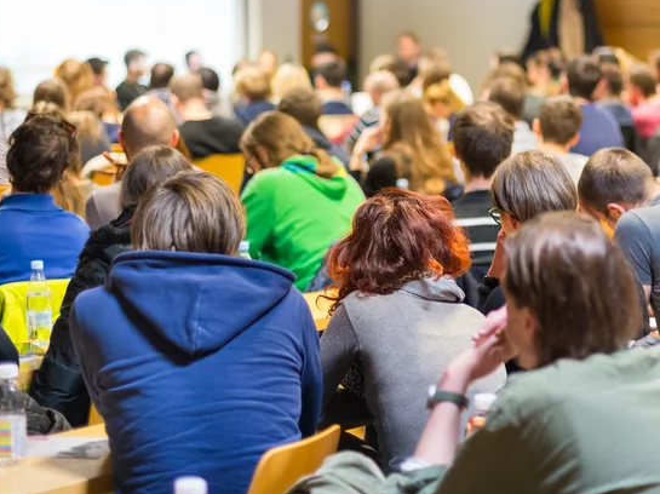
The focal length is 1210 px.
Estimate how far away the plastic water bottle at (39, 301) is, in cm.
365.8
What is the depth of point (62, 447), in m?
2.699
